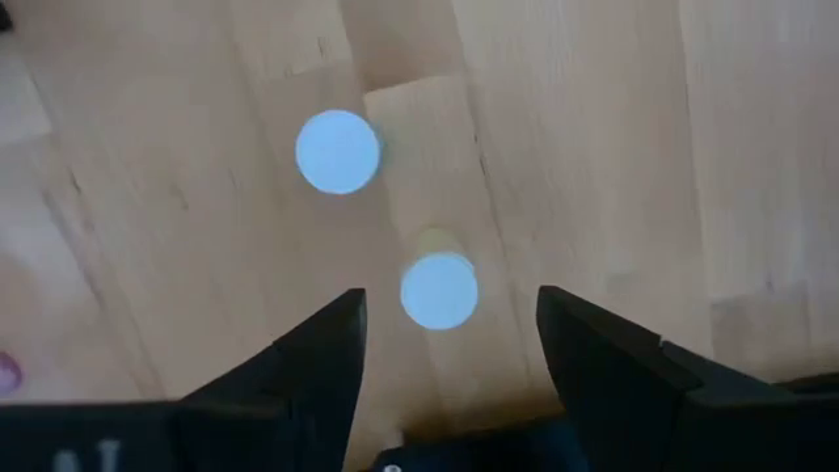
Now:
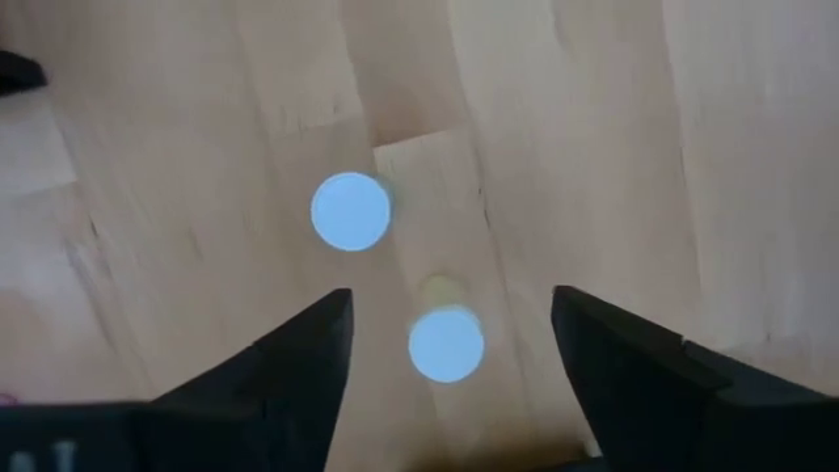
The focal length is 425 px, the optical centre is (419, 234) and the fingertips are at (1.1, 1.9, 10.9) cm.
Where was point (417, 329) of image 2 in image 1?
[409, 276]
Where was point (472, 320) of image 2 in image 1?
[466, 265]
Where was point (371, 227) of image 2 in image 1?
[360, 171]
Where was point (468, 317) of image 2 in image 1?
[462, 262]
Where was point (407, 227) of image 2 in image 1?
[398, 172]
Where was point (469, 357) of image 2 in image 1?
[464, 304]
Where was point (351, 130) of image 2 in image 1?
[339, 75]
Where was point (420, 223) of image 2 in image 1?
[413, 171]
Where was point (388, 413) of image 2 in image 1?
[383, 364]
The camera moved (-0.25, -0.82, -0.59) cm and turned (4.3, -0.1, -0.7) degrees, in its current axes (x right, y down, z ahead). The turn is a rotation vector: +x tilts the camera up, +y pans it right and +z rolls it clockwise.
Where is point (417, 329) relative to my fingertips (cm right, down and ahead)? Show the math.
Match in image 1: (409, 276)
Lens distortion: small
Without the rotation = (409, 276) rotated by (-4.3, 0.1, 0.7) degrees = (409, 308)
Disparity in y = 308 - 329 = -21 px
Pixels from centre = 308 - 234 = 74 px
Depth = (focal length * move down - pixels from centre * move ahead) / disparity = (425 * (-0.82) - 74 * (-0.59)) / (-21) = (-348.5 - (-43.66)) / (-21) = -304.84 / (-21) = 14.5 cm
Right of the camera = (x - centre x) * depth / focal length = (417 - 419) * 14.5 / 425 = -0.1 cm
Down from the camera = (y - centre y) * depth / focal length = (329 - 234) * 14.5 / 425 = 3.2 cm
Offset = (right, down, depth) - fingertips = (-0.1, 3.2, 14.5) - (1.1, 1.9, 10.9) = (-1.2, 1.3, 3.6) cm
Would closing now pinch that exact spot? no
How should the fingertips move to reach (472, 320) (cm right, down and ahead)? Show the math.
Match in image 1: (466, 265)
Lens distortion: small
Without the rotation = (466, 265) rotated by (-4.3, 0.1, 0.7) degrees = (467, 298)
Disparity in y = 298 - 320 = -22 px
Pixels from centre = 298 - 234 = 64 px
Depth = (focal length * move down - pixels from centre * move ahead) / disparity = (425 * (-0.82) - 64 * (-0.59)) / (-22) = (-348.5 - (-37.76)) / (-22) = -310.74 / (-22) = 14.1 cm
Right of the camera = (x - centre x) * depth / focal length = (472 - 419) * 14.1 / 425 = 1.8 cm
Down from the camera = (y - centre y) * depth / focal length = (320 - 234) * 14.1 / 425 = 2.9 cm
Offset = (right, down, depth) - fingertips = (1.8, 2.9, 14.1) - (1.1, 1.9, 10.9) = (0.7, 1.0, 3.2) cm
Would closing now pinch that exact spot? no
